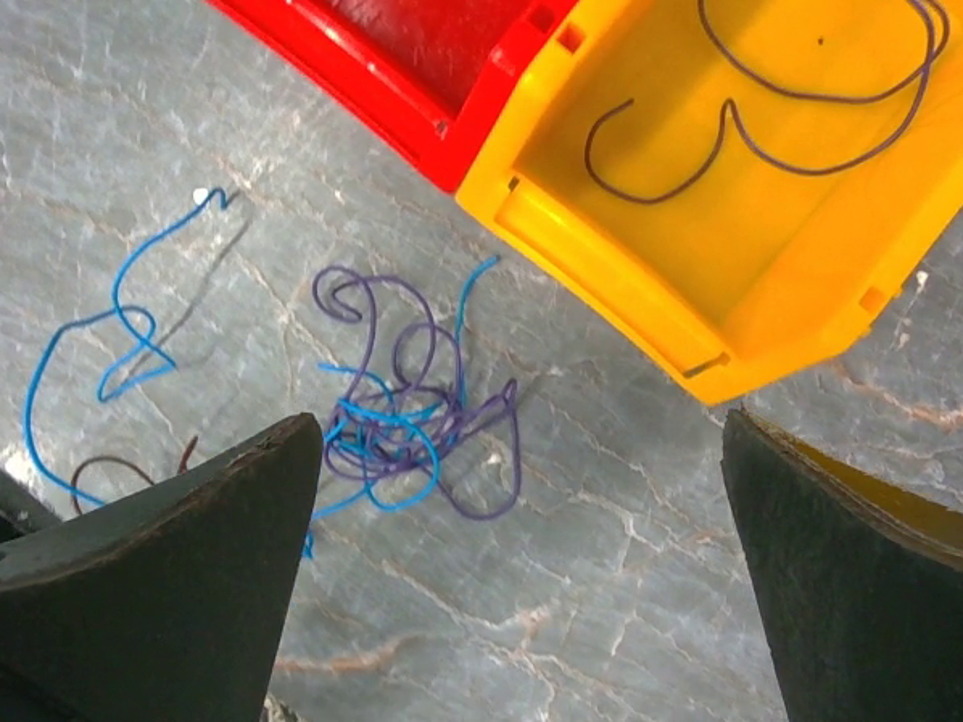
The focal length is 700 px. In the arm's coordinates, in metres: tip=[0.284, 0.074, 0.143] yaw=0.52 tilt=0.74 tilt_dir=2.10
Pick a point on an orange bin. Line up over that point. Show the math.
Orange bin: pixel (619, 290)
Going straight down, the gripper lands at: (525, 340)
Error right in the picture ≈ 0.033 m
Error up in the picture ≈ 0.023 m
Picture right, in the arm's axes = (cos(yaw), sin(yaw)) = (cos(0.52), sin(0.52)) = (0.868, 0.497)
Picture up, in the arm's axes = (-sin(yaw), cos(yaw)) = (-0.497, 0.868)
Move = error right × picture right + error up × picture up = 0.033 × (0.868, 0.497) + 0.023 × (-0.497, 0.868) = (0.017, 0.036) m
Goal = tip + move = (0.284, 0.074) + (0.017, 0.036) = (0.301, 0.110) m
Length of the move = √(0.017² + 0.036²) = 0.040 m
Lined up before the move (within 0.02 m)? 0.040 ≥ 0.02, so no
